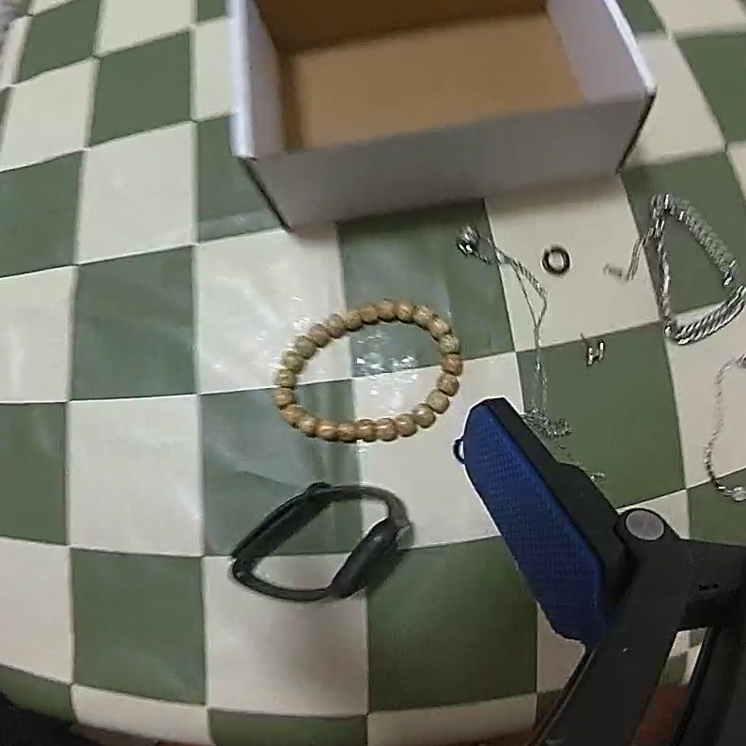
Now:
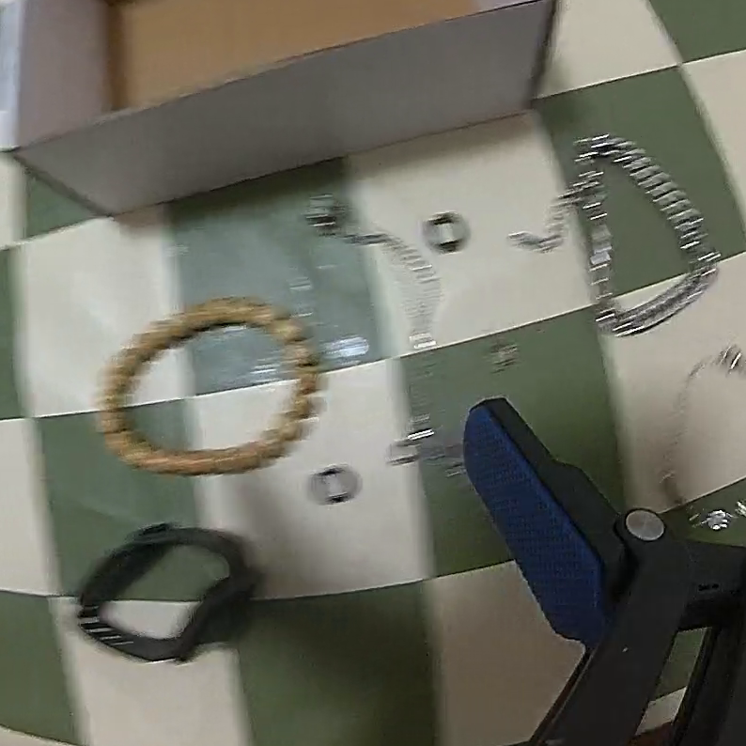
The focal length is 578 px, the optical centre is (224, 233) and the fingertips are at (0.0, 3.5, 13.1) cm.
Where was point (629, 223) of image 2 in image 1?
[684, 262]
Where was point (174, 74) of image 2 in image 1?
[344, 119]
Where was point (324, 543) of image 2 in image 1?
[463, 498]
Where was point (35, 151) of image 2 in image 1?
[263, 165]
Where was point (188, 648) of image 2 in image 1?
[340, 595]
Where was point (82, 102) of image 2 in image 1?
[274, 132]
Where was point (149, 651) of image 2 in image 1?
[301, 600]
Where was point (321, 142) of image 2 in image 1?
[462, 186]
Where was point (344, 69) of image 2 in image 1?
[490, 133]
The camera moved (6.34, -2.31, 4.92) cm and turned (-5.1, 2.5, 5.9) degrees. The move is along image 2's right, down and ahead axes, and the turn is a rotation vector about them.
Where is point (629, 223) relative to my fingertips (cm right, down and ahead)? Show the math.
Same point in image 1: (684, 262)
Lens distortion: too large to triangulate
Estimated depth ≈ 16.5 cm
Right of the camera ≈ 14.1 cm
Down from the camera ≈ -0.4 cm
Offset = (right, down, depth) − fingertips = (14.1, -0.4, 16.5) − (0.0, 3.5, 13.1) = (14.1, -3.9, 3.4) cm
Between the fingers? no
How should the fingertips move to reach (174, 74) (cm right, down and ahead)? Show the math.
Same point in image 1: (344, 119)
Lens distortion: small
With the camera's turn undone = (344, 119) rotated by (5.1, -2.5, -5.9) degrees = (305, 55)
Parallax in x = 305 − 174 = 131 px
Pixels from centre = 305 − 224 = 81 px
Depth = (focal length × move right − pixels from centre × move ahead) / parallax = (578 × 6.34 − 81 × 4.92) / 131 = (3664.52 − 398.52) / 131 = 3266 / 131 = 24.9 cm
Right of the camera ≈ -2.2 cm
Down from the camera ≈ -7.1 cm
Offset = (right, down, depth) − fingertips = (-2.2, -7.1, 24.9) − (0.0, 3.5, 13.1) = (-2.2, -10.6, 11.8) cm
Between the fingers? no
